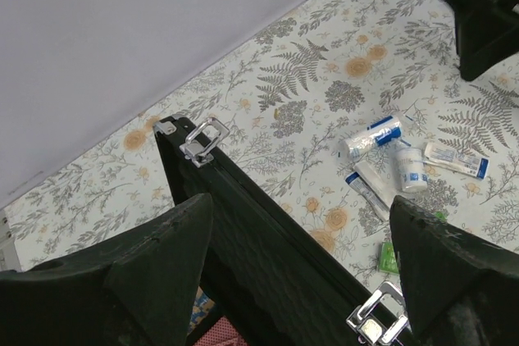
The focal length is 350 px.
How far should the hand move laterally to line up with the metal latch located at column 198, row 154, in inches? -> left 3.2 inches
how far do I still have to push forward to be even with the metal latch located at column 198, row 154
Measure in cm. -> 9.9 centimetres
